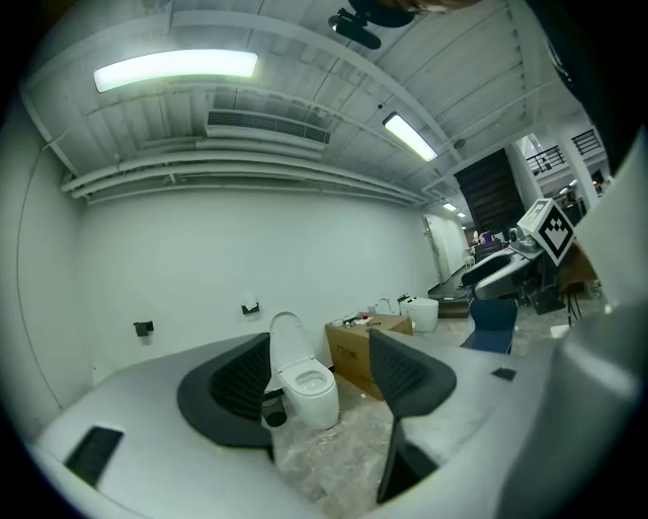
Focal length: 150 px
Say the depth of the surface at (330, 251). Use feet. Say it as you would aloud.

seven feet

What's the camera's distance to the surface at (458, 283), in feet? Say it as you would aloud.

eleven feet

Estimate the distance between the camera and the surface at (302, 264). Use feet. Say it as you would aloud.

six feet

